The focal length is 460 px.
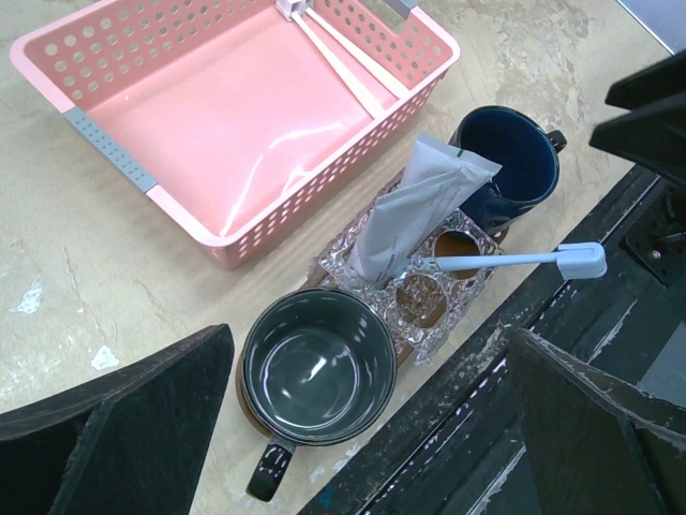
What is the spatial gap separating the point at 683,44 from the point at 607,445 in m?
0.799

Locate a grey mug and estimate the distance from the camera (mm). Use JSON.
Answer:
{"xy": [317, 365], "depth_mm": 347}

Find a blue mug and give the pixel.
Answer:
(510, 161)

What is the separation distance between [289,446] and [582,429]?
0.200 meters

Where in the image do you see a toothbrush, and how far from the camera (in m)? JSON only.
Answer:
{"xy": [510, 259], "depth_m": 0.296}

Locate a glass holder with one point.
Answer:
[424,306]

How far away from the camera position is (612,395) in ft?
0.273

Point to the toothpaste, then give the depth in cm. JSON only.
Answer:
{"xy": [408, 209], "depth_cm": 24.3}

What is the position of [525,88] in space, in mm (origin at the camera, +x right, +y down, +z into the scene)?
(218, -201, 530)

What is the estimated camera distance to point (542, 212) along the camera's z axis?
1.553 ft

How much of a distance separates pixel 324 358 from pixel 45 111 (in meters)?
0.320

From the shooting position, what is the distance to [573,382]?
0.091 m

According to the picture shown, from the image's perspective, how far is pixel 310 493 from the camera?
349 mm

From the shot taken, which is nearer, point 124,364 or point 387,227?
point 387,227

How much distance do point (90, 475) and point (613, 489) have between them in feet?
0.293

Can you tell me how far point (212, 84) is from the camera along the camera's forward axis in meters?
0.454

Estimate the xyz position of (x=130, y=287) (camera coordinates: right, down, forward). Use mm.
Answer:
(-166, 23, 381)

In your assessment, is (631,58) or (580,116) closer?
(580,116)

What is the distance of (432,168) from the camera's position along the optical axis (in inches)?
10.05

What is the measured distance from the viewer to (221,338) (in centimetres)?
14.1

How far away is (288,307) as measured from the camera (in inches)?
11.41

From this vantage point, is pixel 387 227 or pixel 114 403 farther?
pixel 387 227
